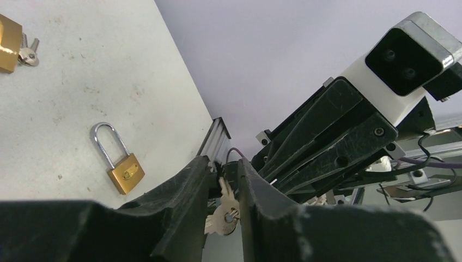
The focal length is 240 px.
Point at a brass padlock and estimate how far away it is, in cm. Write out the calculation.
Position in the image: (126, 173)
Opposite edges: (95, 124), (134, 186)
Size in the image = sqrt((134 - 95)**2 + (186 - 124)**2) = 73 px
True size ~ 11.6 cm
Depth = focal length * true size / size in the image = 240 * 11.6 / 73 = 38.1 cm
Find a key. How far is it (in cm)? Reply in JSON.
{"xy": [28, 58], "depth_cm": 28.7}
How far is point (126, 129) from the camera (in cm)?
42.0
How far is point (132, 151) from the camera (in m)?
0.420
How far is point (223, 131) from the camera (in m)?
0.835
